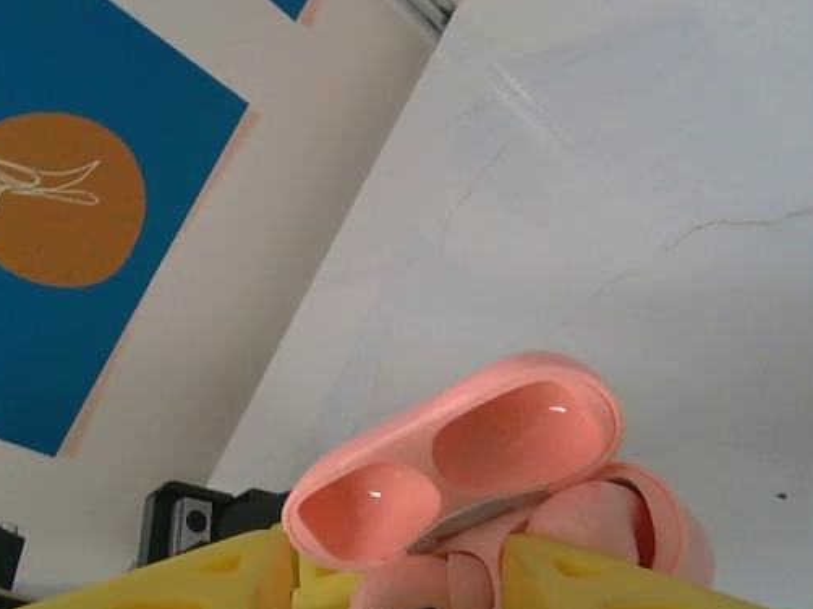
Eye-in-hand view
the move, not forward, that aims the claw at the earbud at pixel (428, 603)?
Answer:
right: 0.005 m and down: 0.011 m
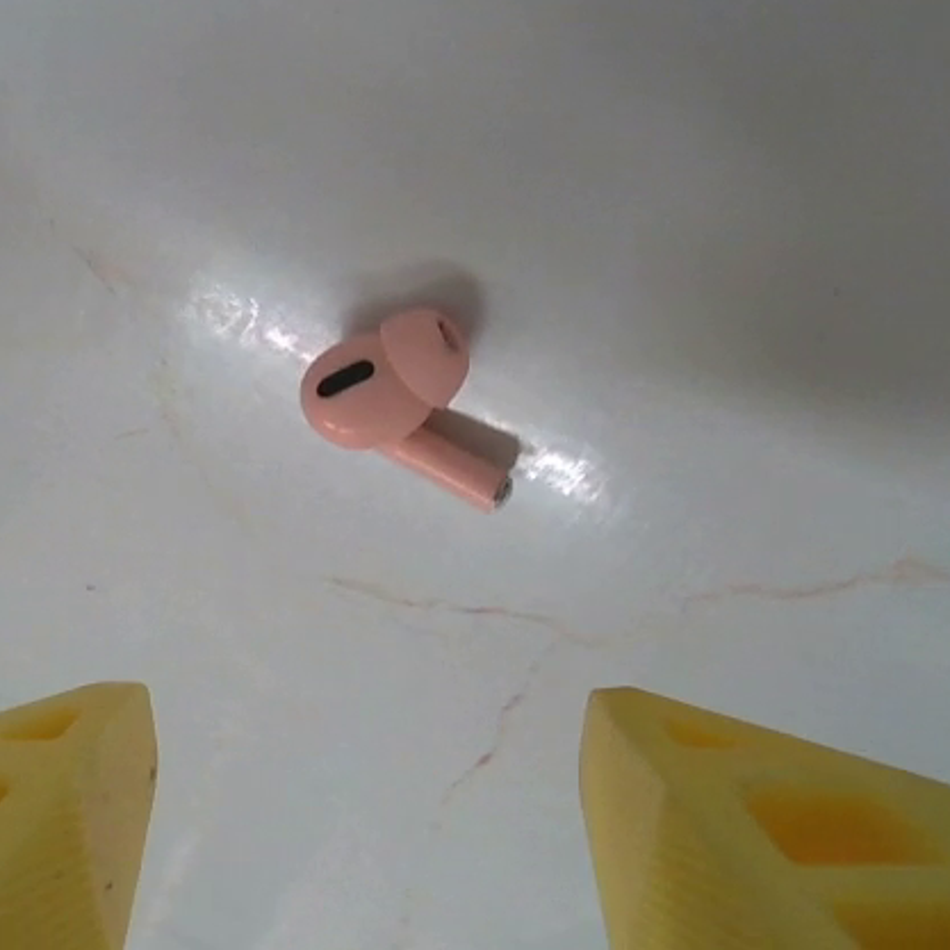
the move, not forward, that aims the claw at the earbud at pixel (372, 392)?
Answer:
right: 0.000 m and up: 0.022 m
